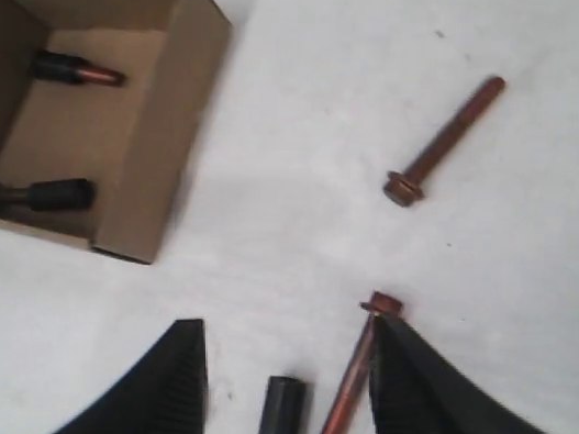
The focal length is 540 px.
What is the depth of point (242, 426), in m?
0.257
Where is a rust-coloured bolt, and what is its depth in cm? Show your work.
Location: (403, 189)
Edges: (391, 199), (491, 104)
Span in pixels = √((491 − 391)² + (199 − 104)²) = 138 px
Actual span ≈ 6.8 cm
Depth = focal length × actual span ÷ span in pixels = 540 × 6.8 ÷ 138 = 26.6 cm
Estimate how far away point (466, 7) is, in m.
0.292
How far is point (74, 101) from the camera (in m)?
0.367
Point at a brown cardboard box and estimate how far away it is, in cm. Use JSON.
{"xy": [10, 129], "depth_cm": 37.4}
